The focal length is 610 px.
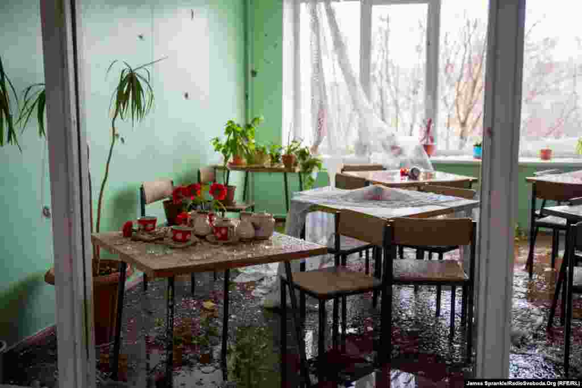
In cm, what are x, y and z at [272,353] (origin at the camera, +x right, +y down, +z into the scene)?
(-9, 79, 302)

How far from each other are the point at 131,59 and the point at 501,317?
339 cm

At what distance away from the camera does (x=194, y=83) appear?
5.33 m

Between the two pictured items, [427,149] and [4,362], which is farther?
[427,149]

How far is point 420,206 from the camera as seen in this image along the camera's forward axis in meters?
3.58

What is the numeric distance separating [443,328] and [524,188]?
326 centimetres

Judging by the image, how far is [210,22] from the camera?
5660 mm

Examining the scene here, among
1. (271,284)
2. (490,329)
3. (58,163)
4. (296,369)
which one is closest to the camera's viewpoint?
(490,329)

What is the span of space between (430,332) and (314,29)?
9.62ft

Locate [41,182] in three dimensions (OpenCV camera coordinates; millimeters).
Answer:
(-1334, -62, 3268)

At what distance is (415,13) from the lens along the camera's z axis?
649 cm

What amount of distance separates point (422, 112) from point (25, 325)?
468cm

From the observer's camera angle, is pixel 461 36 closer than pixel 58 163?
No

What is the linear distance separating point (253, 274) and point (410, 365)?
1.88 meters

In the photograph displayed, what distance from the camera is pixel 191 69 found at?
5273 mm

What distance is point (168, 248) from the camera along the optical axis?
2.43 meters

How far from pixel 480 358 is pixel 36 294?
2.48 meters

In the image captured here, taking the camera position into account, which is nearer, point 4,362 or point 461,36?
point 4,362

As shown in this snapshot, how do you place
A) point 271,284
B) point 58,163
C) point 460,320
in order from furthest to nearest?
point 271,284
point 460,320
point 58,163

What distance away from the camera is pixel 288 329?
3.34m

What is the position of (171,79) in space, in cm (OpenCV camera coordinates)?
(-95, -92, 487)

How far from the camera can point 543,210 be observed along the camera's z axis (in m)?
3.65

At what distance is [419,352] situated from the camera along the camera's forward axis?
3049mm
